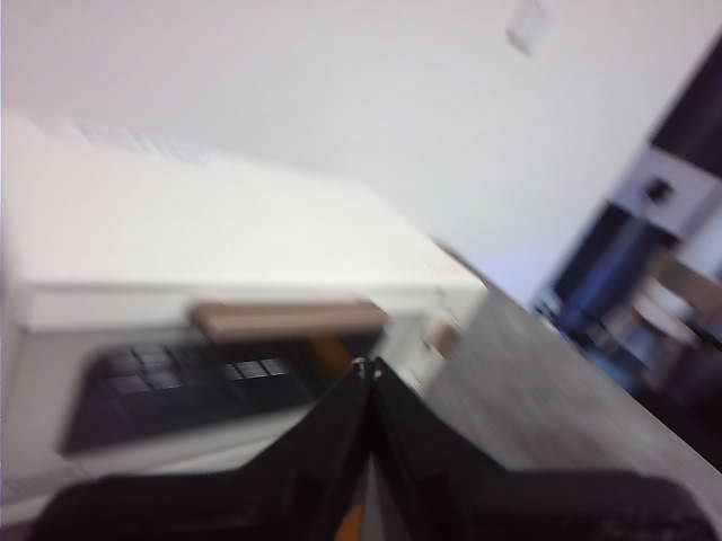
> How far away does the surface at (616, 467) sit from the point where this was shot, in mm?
It's about 698 mm away.
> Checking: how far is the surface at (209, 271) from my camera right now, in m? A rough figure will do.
Roughly 0.28 m from the viewpoint.
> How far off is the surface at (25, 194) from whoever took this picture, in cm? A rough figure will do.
The surface at (25, 194) sits about 27 cm away.
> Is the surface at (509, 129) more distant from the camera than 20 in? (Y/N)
Y
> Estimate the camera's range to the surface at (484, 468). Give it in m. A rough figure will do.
Its depth is about 0.08 m.
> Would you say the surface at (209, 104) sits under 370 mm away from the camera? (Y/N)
N
